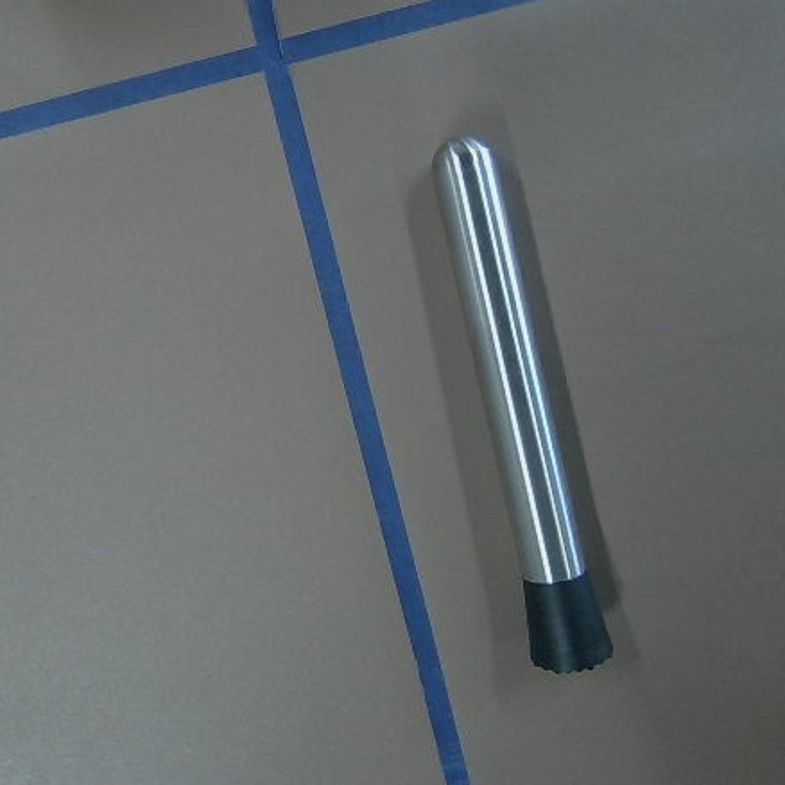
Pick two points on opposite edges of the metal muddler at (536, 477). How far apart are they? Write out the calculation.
Physical size ≈ 20.6 cm
Edge pixels: (468, 139), (575, 669)
Size in the image = √((575 - 468)² + (669 - 139)²) = 541 px
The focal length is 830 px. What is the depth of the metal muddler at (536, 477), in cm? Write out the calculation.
Depth = focal length × physical size / size in the image = 830 × 20.6 / 541 = 31.6 cm
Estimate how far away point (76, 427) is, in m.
0.335
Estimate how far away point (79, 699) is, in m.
0.345
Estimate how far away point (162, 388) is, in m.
0.334
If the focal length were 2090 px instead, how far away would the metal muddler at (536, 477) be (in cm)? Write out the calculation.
Depth = focal length × physical size / size in the image = 2090 × 20.6 / 541 = 79.6 cm
